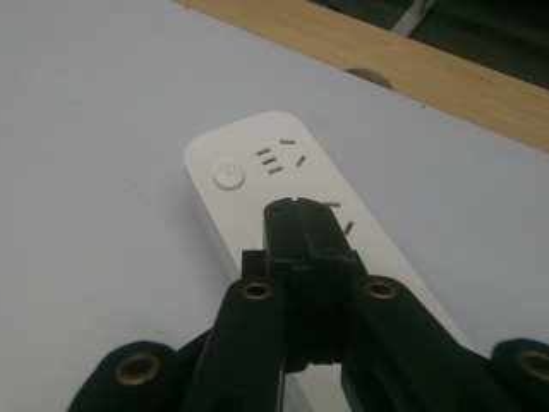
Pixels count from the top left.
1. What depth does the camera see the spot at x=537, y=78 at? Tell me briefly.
The camera is 52.4 in from the spot at x=537, y=78.
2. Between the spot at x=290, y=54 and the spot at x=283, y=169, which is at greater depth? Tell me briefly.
The spot at x=290, y=54 is further.
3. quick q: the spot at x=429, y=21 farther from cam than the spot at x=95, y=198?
Yes.
